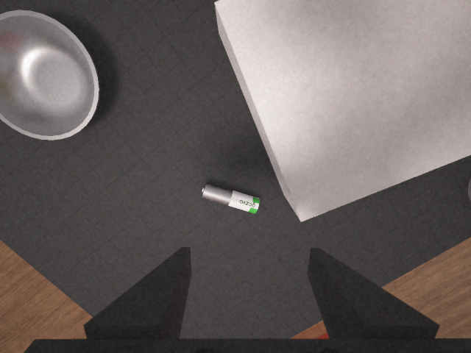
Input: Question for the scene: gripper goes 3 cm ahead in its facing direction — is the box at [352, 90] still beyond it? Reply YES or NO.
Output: YES
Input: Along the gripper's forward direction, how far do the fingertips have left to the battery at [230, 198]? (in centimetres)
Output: about 8.4 cm
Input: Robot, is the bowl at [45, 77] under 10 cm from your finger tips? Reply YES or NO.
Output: NO
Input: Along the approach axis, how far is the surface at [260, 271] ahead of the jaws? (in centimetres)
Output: about 9.5 cm
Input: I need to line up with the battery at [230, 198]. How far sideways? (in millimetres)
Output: left: 11 mm
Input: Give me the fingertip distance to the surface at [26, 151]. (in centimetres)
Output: about 21.2 cm
